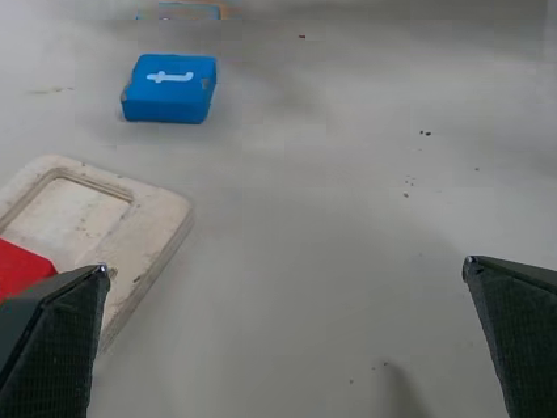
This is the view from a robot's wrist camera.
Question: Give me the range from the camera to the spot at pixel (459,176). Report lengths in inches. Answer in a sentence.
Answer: From the lens, the spot at pixel (459,176) is about 6.8 in away.

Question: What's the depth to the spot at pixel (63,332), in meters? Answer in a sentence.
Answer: In camera coordinates, the spot at pixel (63,332) has a depth of 0.077 m.

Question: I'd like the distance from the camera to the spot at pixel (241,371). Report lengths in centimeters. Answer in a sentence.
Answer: Seen from the camera, the spot at pixel (241,371) lies at a depth of 12.3 cm.

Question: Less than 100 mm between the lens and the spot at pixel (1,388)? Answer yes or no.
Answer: yes

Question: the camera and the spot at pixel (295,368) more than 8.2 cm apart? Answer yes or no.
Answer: yes

